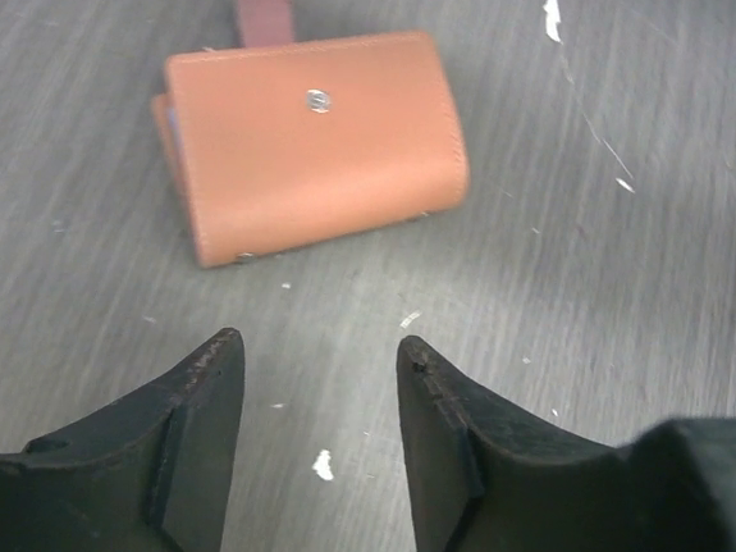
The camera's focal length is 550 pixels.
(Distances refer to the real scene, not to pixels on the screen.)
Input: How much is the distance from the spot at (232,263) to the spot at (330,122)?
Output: Roughly 6.4 centimeters
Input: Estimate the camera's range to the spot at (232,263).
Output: Roughly 20.7 centimeters
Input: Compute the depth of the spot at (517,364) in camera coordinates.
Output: Roughly 23.0 centimeters
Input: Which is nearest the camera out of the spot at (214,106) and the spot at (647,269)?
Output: The spot at (214,106)
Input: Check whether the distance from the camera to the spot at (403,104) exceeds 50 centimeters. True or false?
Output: False
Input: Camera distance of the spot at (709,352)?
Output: Roughly 25.6 centimeters
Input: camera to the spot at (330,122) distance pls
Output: Roughly 20.6 centimeters
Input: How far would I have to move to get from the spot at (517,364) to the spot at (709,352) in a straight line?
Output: Roughly 9.4 centimeters
